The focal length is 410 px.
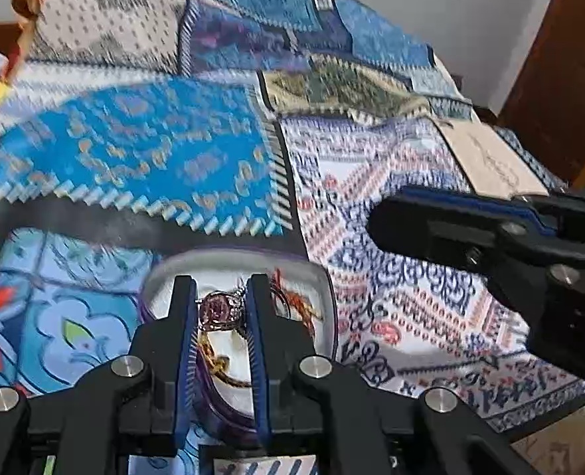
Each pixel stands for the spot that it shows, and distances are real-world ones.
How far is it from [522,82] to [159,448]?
97.98 inches

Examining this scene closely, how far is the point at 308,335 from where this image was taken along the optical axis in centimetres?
10.0

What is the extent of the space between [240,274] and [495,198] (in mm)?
138

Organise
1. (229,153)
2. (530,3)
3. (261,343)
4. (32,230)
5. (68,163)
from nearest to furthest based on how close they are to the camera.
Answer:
(261,343) → (32,230) → (68,163) → (229,153) → (530,3)

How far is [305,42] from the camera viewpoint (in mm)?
690

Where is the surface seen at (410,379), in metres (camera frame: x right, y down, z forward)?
(0.057, 0.067, 0.179)

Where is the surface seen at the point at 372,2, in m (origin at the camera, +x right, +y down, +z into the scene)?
(0.378, -0.981, 1.522)

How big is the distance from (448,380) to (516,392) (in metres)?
0.041

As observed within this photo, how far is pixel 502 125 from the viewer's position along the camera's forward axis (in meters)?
2.156

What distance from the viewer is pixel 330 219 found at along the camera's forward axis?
311 mm

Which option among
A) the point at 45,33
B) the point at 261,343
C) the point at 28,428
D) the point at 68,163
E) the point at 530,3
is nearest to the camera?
the point at 28,428

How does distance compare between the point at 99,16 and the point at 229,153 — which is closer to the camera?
the point at 229,153

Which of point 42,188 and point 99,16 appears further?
point 99,16

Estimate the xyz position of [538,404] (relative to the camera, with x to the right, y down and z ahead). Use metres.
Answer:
(0.128, 0.088, 0.169)

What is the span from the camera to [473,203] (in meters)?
0.121

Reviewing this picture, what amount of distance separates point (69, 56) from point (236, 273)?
0.445m

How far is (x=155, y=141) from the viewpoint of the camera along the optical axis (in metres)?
0.303

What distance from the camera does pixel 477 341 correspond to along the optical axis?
0.212 meters

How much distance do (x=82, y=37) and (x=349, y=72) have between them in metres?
0.386

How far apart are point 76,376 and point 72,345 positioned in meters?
0.017

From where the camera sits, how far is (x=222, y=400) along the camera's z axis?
0.537 ft

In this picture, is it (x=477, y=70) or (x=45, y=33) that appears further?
(x=477, y=70)

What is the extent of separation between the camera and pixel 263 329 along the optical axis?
0.098 m
